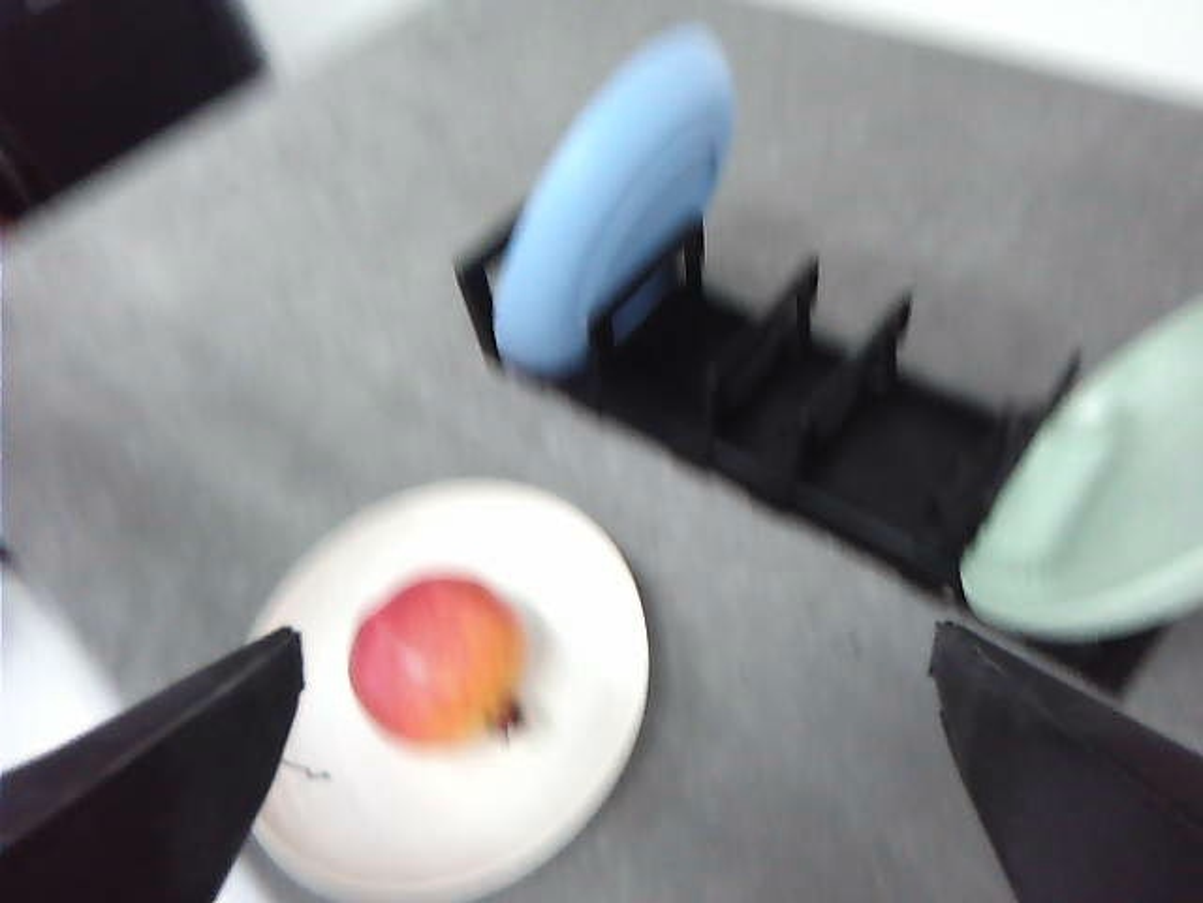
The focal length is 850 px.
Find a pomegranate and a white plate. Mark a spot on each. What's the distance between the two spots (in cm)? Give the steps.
Pomegranate: pixel (437, 659), depth ~ 34.8 cm
White plate: pixel (574, 602), depth ~ 44.2 cm
Offset in the image plane ~ 5.2 cm
Depth offset = 44.2 - 34.8 = 9.4 cm
Straight-line distance = sqrt(offset in the image plane**2 + depth offset**2) = sqrt(5.2**2 + 9.4**2) = 10.7 cm
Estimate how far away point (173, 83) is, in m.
1.618
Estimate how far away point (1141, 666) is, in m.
0.386
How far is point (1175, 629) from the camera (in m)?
0.396
